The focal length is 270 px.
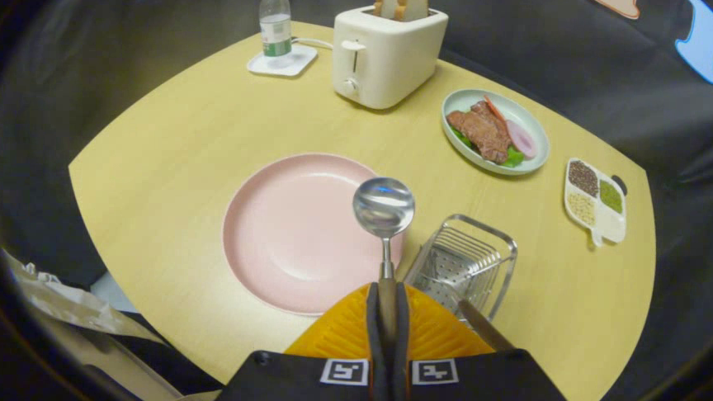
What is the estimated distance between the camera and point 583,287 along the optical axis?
0.263 meters

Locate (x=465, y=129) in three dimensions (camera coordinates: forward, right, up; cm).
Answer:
(36.6, 16.0, 12.1)

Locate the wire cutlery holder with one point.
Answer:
[465,267]

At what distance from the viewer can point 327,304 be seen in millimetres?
258

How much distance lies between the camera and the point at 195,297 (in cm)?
26.9

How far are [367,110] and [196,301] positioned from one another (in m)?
0.414

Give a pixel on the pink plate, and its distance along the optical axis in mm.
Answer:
(288, 237), 307 mm

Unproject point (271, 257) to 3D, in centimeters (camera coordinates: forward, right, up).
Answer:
(29.3, -9.8, -7.4)

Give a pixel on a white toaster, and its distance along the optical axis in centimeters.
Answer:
(387,54), 31.5 centimeters

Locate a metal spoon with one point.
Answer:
[384,209]

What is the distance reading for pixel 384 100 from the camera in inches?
15.57

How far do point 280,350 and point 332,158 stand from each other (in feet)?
0.889

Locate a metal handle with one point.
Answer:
[482, 323]

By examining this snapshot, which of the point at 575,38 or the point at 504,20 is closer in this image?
the point at 575,38

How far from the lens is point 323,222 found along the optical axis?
31.6 centimetres

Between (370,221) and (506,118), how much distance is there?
0.395 meters

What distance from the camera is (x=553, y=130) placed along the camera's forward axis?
0.421m

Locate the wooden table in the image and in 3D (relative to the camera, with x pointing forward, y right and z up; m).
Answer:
(172,153), at (0.377, -0.320, 0.083)

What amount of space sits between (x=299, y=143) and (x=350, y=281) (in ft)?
0.774

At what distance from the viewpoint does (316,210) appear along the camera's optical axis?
0.323 metres

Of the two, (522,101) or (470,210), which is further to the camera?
(522,101)

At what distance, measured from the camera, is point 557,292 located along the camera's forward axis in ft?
0.871

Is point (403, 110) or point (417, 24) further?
point (403, 110)
